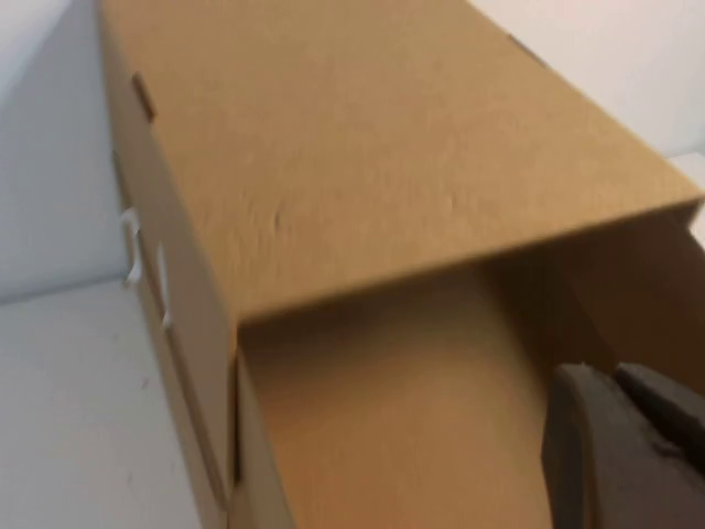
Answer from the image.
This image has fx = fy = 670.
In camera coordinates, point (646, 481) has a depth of 0.078 m.
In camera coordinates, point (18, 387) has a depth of 0.541 m.
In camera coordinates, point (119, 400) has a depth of 0.542 m.
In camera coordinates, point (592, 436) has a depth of 0.090 m.
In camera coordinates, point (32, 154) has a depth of 0.492 m.
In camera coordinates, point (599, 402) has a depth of 0.099 m.
